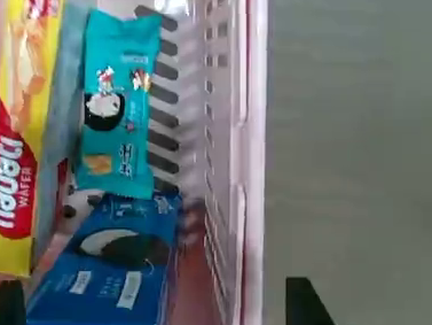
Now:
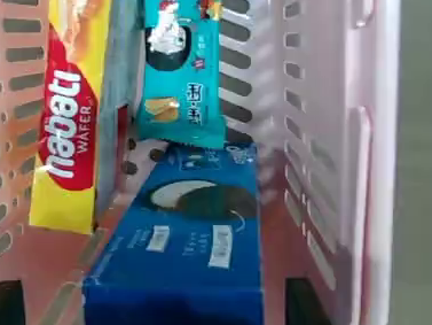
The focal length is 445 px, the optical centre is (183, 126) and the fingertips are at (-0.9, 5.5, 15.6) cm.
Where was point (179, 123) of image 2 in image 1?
[112, 176]
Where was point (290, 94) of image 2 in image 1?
[207, 156]
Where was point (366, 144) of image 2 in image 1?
[242, 216]
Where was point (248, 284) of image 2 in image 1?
[145, 322]
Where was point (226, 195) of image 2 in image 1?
[143, 244]
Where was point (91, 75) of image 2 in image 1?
[32, 142]
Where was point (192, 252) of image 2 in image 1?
[105, 295]
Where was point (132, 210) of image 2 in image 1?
[63, 255]
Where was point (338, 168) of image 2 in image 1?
[227, 229]
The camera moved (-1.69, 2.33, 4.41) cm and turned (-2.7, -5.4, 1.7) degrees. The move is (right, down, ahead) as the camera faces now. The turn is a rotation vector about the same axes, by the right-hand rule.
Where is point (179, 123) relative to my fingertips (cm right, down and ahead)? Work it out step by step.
In image 1: (112, 176)
Lens distortion: small
Corrected for the turn = (112, 176) rotated by (2.7, 5.4, -1.7) degrees = (156, 156)
Shift in y = 156 - 123 = 33 px
Pixels from centre = 156 - 126 = 30 px
Depth = (focal length * move down - pixels from centre * move ahead) / shift = (445 * 2.33 - 30 * 4.41) / 33 = (1036.85 - 132.3) / 33 = 904.55 / 33 = 27.4 cm
Right of the camera = (x - centre x) * depth / focal length = (179 - 183) * 27.4 / 445 = -0.2 cm
Down from the camera = (y - centre y) * depth / focal length = (123 - 126) * 27.4 / 445 = -0.2 cm
From the fingertips = (right, down, depth) - fingertips = (-0.2, -0.2, 27.4) - (-0.9, 5.5, 15.6) = (0.7, -5.7, 11.8) cm
Between the fingers? no
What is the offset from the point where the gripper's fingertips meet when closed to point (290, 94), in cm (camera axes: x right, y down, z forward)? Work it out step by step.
In image 1: (207, 156)
Lens distortion: small
Corrected for the turn = (207, 156) rotated by (2.7, 5.4, -1.7) degrees = (250, 134)
Shift in x = 250 - 290 = -40 px
Pixels from centre = 250 - 183 = 67 px
Depth = (focal length * move right - pixels from centre * move ahead) / shift = (445 * (-1.69) - 67 * 4.41) / (-40) = (-752.05 - 295.47) / (-40) = -1047.52 / (-40) = 26.2 cm
Right of the camera = (x - centre x) * depth / focal length = (290 - 183) * 26.2 / 445 = 6.3 cm
Down from the camera = (y - centre y) * depth / focal length = (94 - 126) * 26.2 / 445 = -1.9 cm
From the fingertips = (right, down, depth) - fingertips = (6.3, -1.9, 26.2) - (-0.9, 5.5, 15.6) = (7.2, -7.4, 10.6) cm
Between the fingers? no
